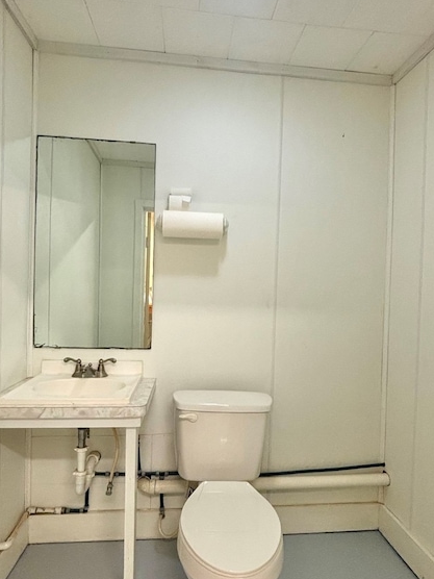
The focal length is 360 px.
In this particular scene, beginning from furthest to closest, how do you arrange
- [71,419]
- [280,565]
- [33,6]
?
[33,6]
[71,419]
[280,565]

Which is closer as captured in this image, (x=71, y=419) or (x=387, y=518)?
(x=71, y=419)

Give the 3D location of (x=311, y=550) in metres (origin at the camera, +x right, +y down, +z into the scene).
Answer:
(0.46, 1.27, 1.67)

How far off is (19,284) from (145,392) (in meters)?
0.77

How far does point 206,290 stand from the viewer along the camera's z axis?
1.80 meters

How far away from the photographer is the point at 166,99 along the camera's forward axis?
5.91 ft

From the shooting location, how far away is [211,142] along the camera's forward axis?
182 centimetres

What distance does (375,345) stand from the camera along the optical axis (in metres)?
1.87

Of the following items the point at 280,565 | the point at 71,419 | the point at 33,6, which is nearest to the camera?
the point at 280,565

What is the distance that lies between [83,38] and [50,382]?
1.58 metres

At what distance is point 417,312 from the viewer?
1626mm

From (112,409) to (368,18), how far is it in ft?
6.10

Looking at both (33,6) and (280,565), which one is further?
(33,6)

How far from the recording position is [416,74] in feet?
5.68

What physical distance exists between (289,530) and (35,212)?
204 cm

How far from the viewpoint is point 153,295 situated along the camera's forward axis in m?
1.77

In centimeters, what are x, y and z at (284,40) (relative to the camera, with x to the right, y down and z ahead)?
(30, -111, 165)

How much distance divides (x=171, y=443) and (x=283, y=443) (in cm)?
57

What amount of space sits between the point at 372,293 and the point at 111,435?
1.51 meters

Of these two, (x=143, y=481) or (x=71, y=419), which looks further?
(x=143, y=481)

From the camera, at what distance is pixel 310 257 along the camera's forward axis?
1850mm

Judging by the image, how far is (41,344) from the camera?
174 centimetres

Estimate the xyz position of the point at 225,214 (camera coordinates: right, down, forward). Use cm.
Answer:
(4, -37, 181)
